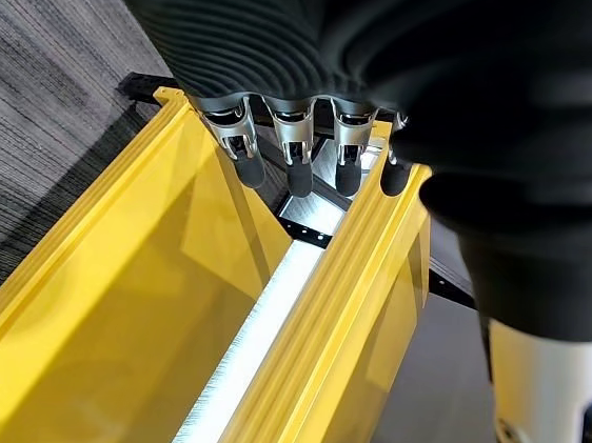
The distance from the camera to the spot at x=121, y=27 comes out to 686 millimeters.
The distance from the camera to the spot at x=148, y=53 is 735 millimeters.
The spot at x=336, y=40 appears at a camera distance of 61 millimeters.
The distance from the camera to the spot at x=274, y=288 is 698 millimeters.
